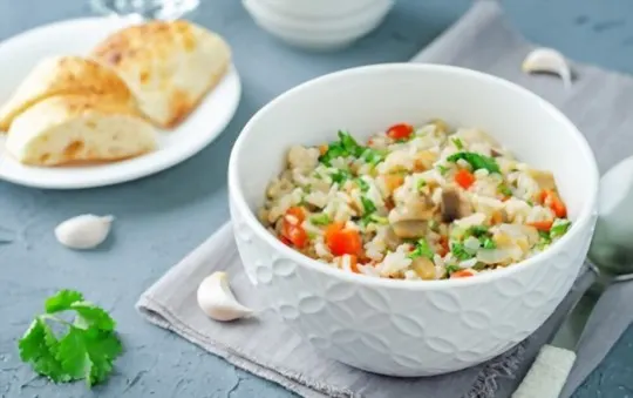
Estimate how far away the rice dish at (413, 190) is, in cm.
79.9
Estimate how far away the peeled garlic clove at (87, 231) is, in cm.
88.2
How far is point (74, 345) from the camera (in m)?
0.806
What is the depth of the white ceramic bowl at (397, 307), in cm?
76.6
